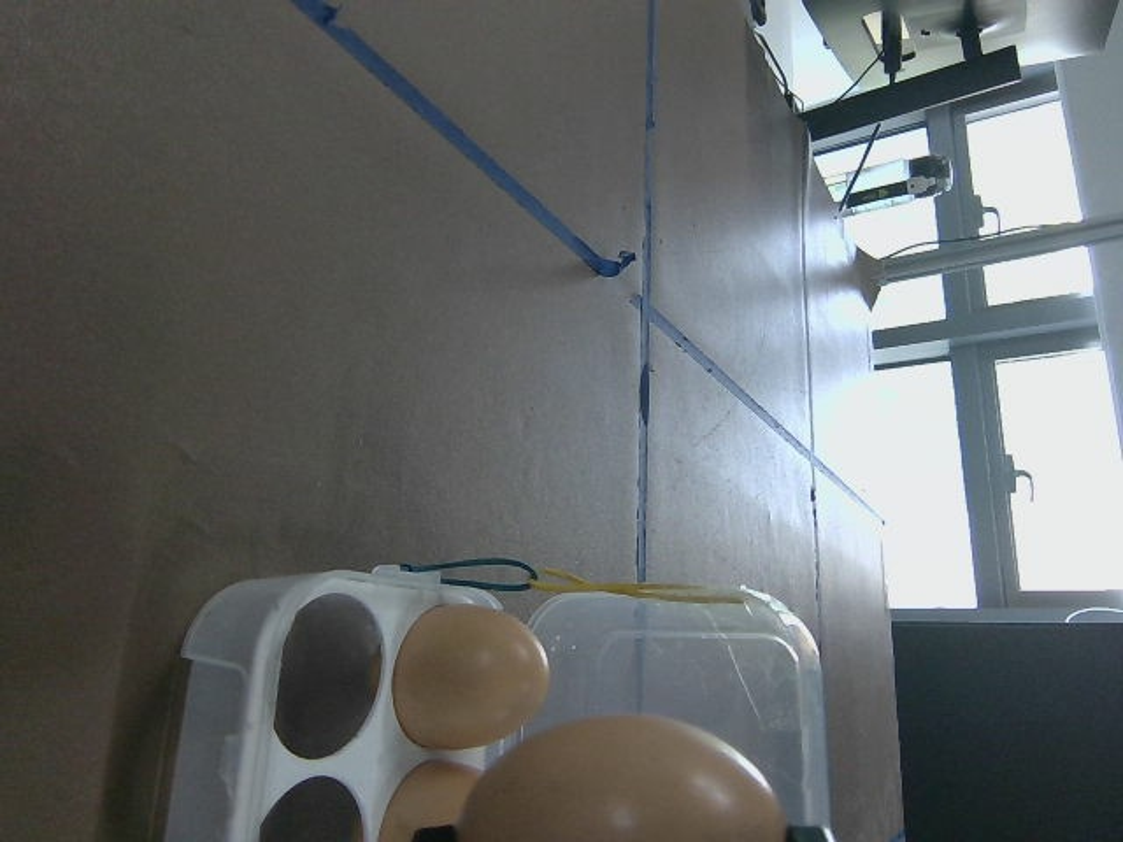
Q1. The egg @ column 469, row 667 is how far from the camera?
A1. 0.238 m.

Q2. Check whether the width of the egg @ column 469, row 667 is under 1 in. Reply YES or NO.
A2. NO.

